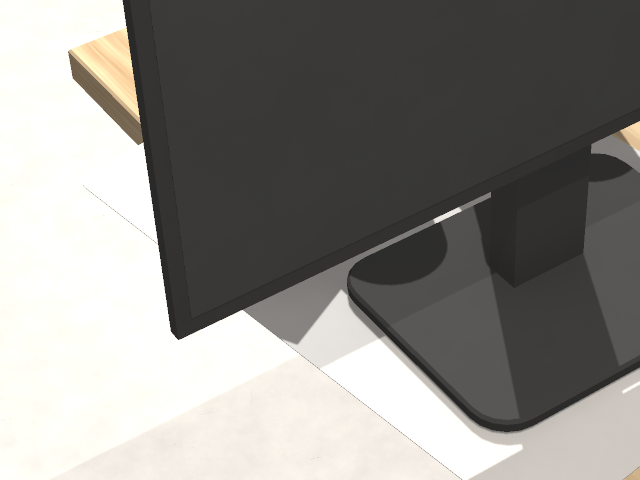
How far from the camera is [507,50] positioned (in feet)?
2.951

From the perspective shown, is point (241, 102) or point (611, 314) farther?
point (611, 314)

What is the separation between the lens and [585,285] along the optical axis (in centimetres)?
103.8

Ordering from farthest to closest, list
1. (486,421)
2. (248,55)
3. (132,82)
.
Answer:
1. (132,82)
2. (486,421)
3. (248,55)

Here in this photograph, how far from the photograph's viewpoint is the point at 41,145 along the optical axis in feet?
8.846

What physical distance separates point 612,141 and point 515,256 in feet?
0.584

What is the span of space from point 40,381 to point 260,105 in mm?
1543

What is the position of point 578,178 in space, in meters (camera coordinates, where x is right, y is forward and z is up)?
(0.155, 1.014, 0.037)

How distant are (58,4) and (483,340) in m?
2.130

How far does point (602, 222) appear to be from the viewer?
1081 mm

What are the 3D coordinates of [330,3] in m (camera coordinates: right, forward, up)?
(0.005, 0.809, 0.113)

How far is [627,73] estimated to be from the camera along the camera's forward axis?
0.969 metres

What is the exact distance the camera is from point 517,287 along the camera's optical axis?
1039 mm

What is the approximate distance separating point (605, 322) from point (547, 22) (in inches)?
8.02

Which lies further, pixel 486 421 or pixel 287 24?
pixel 486 421

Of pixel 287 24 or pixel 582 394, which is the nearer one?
pixel 287 24

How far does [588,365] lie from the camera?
0.986m

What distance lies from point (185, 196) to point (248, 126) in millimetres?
46

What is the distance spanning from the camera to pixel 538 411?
96.2 cm

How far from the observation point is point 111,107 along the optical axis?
1.243 metres

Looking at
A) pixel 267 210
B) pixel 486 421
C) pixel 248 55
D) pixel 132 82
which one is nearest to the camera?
pixel 248 55

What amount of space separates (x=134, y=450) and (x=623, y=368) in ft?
4.256

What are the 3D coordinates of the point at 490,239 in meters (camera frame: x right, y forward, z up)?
(0.105, 1.040, 0.000)
